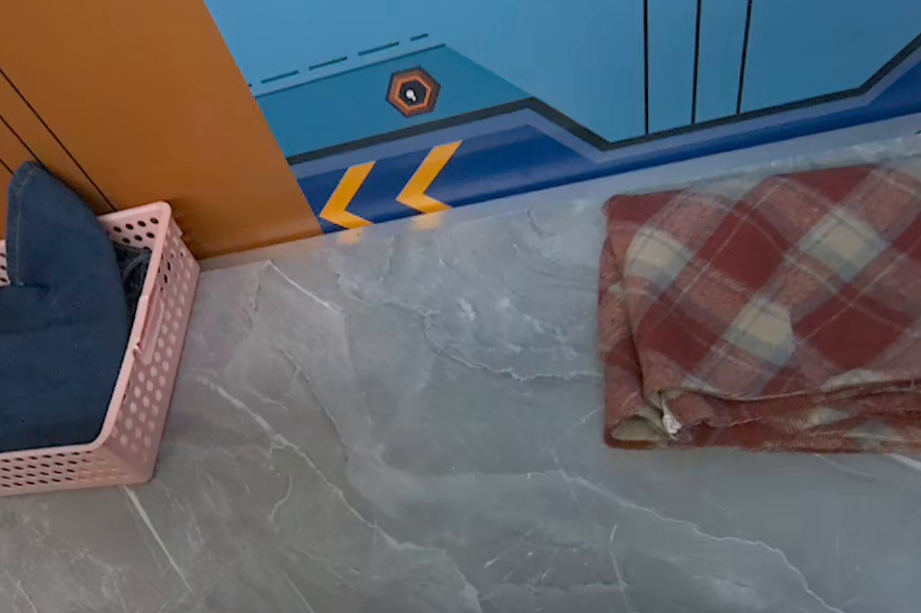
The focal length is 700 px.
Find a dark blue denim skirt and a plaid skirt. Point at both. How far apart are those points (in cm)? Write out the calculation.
Dark blue denim skirt: at (21, 328), depth ~ 70.7 cm
Plaid skirt: at (806, 307), depth ~ 47.6 cm
Gap in the image plane ~ 65.1 cm
Depth gap = 70.7 - 47.6 = 23.1 cm
Total distance = sqrt(gap in the image plane**2 + depth gap**2) = sqrt(65.1**2 + 23.1**2) = 69.1 cm
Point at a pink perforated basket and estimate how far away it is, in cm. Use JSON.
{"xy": [9, 473], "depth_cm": 63.0}
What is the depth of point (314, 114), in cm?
62.2
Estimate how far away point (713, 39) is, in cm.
54.1
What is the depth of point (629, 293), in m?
0.505
